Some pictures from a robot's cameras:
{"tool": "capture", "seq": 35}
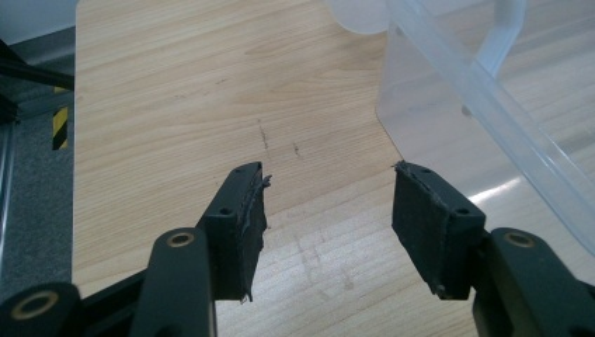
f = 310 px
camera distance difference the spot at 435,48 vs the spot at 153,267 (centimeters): 7.6
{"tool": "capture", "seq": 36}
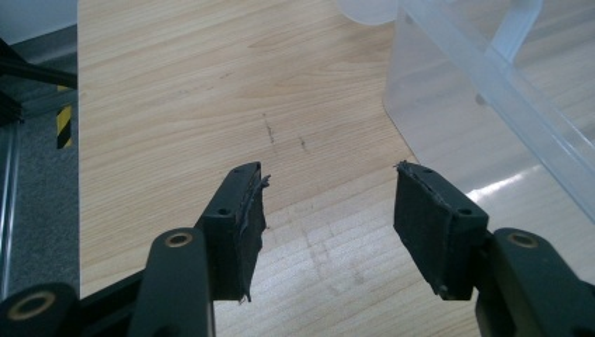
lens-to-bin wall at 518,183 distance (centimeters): 13.8
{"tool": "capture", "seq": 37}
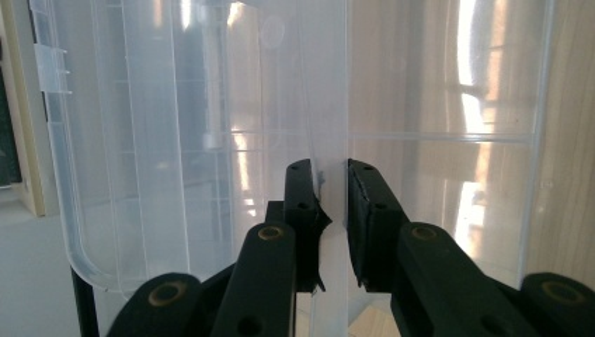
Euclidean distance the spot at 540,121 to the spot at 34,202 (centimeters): 139.5
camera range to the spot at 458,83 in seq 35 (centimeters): 12.9
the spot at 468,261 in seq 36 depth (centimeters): 7.4
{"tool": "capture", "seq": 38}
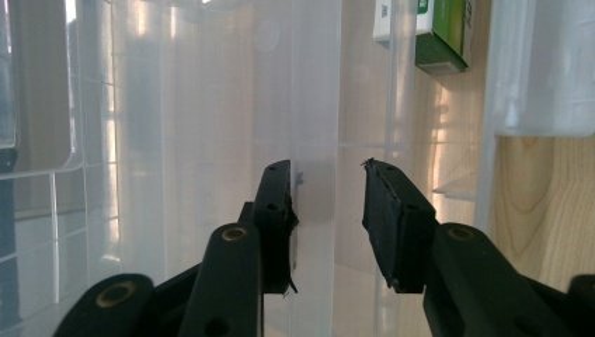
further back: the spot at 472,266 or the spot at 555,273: spot at 555,273
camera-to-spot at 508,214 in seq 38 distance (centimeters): 20.3
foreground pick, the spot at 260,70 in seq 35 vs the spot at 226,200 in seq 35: spot at 226,200 in seq 35
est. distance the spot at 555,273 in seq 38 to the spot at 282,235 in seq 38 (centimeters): 20.4
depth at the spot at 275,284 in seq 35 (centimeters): 18.7
